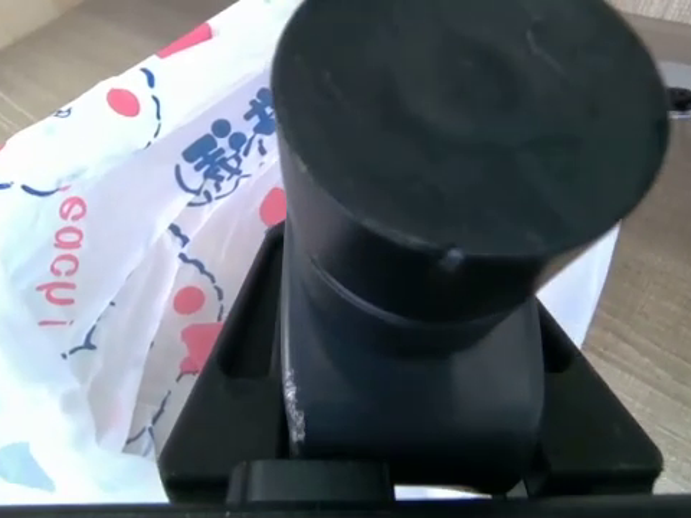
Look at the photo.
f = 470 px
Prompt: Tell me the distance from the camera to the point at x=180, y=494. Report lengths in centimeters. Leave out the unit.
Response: 6.8

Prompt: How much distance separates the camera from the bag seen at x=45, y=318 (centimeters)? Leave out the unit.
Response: 20.5

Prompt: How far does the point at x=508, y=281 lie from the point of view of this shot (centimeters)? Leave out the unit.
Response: 4.6

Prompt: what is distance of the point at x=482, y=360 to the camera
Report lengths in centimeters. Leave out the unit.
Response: 7.0

